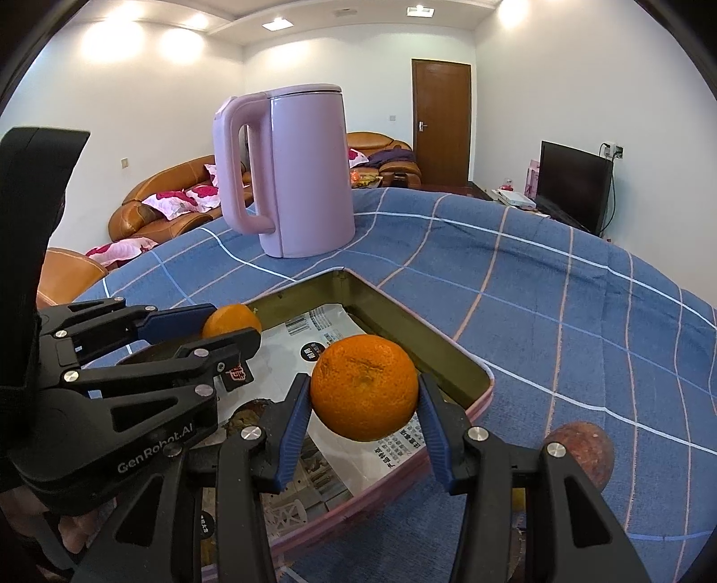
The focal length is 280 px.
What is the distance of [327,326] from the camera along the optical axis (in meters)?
0.221

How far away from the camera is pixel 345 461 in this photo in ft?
0.441

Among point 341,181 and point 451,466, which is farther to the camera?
point 341,181

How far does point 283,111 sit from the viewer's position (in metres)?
0.228

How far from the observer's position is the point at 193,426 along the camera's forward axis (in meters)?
0.073

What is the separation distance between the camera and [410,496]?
0.117m

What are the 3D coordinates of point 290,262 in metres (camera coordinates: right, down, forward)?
(-0.087, -0.057, 0.325)

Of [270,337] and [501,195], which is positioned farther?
[501,195]

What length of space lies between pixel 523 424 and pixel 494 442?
0.344 ft

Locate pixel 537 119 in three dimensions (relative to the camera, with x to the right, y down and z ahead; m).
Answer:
(1.490, -1.590, 1.547)

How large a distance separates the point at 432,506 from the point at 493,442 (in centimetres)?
7.6

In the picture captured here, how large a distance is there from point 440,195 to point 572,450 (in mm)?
334

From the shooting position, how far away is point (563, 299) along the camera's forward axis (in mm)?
228

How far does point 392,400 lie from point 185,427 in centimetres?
7.4

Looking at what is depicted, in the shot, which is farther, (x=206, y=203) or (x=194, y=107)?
(x=194, y=107)

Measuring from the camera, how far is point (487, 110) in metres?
2.604

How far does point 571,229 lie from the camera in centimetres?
24.8

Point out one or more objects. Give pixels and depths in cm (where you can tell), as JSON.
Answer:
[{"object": "tin", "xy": [403, 314], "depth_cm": 17.0}, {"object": "dark reddish round fruit", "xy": [583, 453]}, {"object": "larger orange", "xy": [364, 388], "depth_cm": 9.7}]
